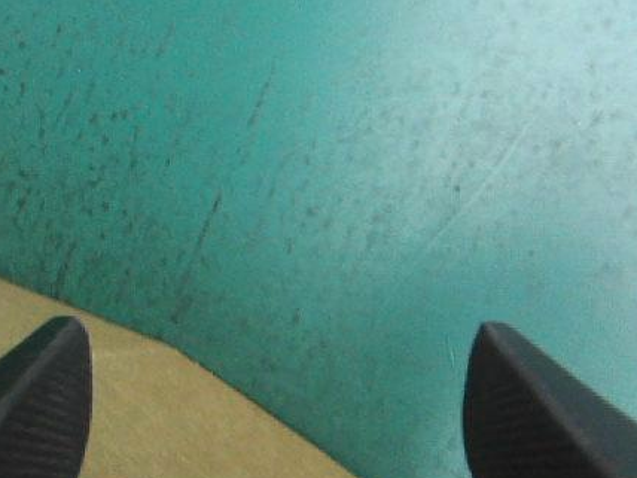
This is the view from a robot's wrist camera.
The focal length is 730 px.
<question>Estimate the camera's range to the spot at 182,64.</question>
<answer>About 277 millimeters.</answer>
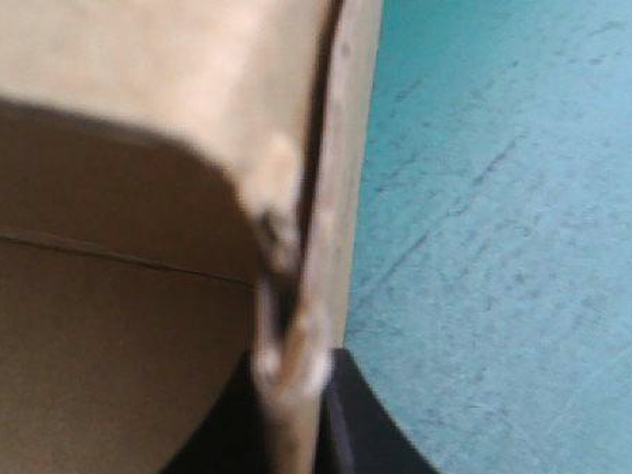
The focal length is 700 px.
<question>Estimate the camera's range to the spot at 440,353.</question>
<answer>About 246 millimeters.</answer>
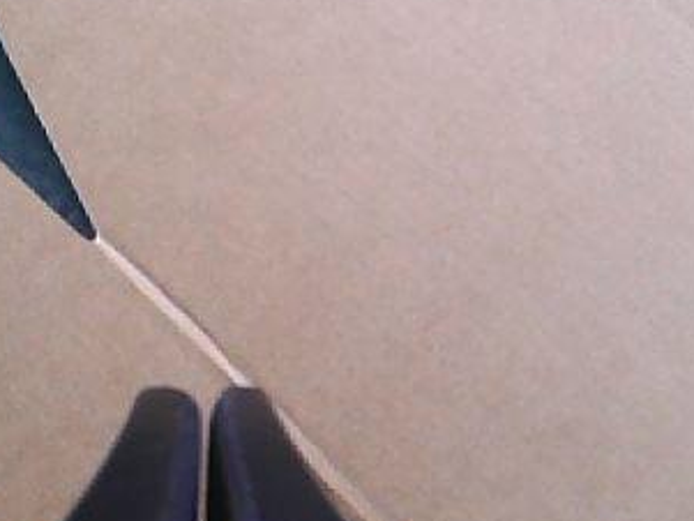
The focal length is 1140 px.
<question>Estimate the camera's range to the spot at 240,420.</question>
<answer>About 111 millimeters.</answer>
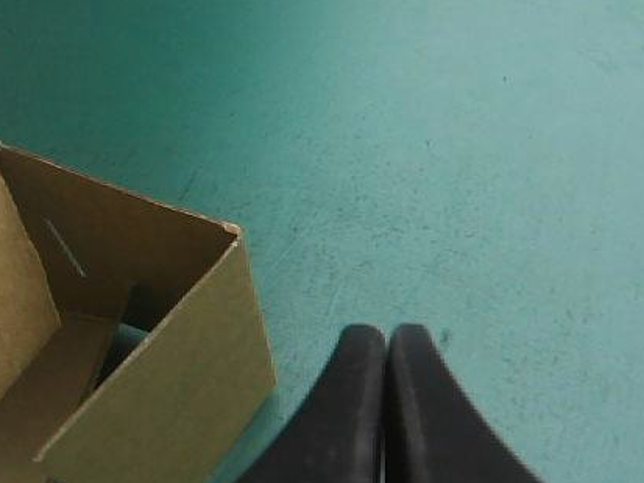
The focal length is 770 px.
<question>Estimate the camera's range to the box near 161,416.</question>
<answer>About 357 millimeters.</answer>
